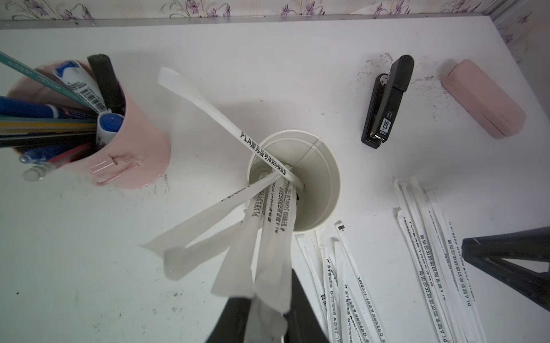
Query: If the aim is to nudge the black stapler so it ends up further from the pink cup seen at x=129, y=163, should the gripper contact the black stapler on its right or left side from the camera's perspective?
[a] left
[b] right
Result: a
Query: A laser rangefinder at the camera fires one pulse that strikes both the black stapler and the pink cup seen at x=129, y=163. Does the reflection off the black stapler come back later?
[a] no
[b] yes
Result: b
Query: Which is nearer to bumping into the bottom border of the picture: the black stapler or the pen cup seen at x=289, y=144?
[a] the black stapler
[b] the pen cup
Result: b
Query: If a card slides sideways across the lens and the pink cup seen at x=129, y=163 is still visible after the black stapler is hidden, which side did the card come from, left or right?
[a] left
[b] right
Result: b
